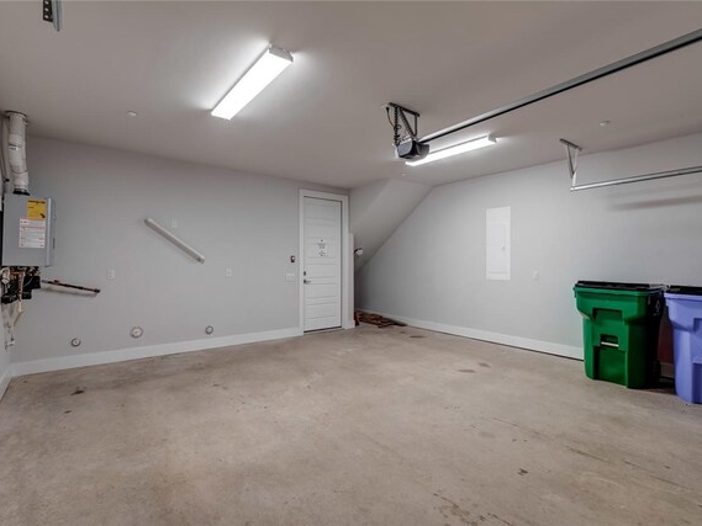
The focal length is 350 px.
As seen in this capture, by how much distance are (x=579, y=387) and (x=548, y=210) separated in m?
2.40

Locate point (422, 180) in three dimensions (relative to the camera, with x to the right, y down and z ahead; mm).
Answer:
(1184, -1377, 5913)

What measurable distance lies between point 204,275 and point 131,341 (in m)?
1.21

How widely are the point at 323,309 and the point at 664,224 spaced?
4.75 m

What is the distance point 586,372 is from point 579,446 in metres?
1.76

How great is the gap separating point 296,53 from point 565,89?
1.74 m

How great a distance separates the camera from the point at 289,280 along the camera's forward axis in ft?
19.1

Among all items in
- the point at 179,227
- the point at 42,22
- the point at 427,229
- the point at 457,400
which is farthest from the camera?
the point at 427,229

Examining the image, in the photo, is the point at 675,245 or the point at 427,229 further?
the point at 427,229

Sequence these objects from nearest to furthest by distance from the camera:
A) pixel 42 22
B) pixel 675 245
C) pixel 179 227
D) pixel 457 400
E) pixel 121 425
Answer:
pixel 42 22, pixel 121 425, pixel 457 400, pixel 675 245, pixel 179 227

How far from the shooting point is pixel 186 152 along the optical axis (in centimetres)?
440

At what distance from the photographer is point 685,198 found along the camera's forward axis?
382cm

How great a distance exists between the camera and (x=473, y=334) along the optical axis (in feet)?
18.8

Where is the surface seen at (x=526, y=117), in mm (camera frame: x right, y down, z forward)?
(1632, -1360, 3339)

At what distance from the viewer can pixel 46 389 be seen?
130 inches

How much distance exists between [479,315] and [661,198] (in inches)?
106

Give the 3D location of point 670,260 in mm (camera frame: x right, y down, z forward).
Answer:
(3465, -26, 3921)

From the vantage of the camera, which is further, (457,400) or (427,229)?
(427,229)

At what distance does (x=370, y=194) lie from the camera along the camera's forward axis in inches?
240

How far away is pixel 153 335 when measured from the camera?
4552 millimetres

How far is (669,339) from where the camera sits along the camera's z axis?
12.7 ft

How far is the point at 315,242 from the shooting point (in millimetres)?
6190
